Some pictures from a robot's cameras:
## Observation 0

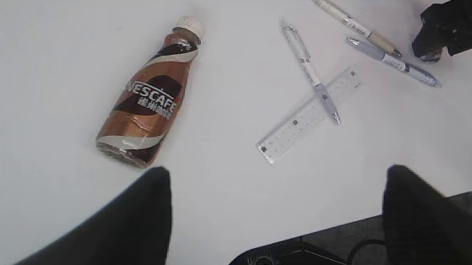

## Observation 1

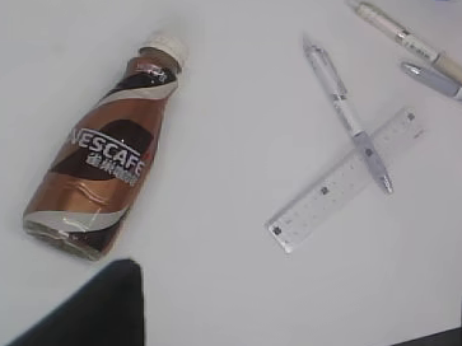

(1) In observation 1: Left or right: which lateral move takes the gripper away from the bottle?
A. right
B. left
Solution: A.
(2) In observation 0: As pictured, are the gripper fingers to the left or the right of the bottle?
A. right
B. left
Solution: A.
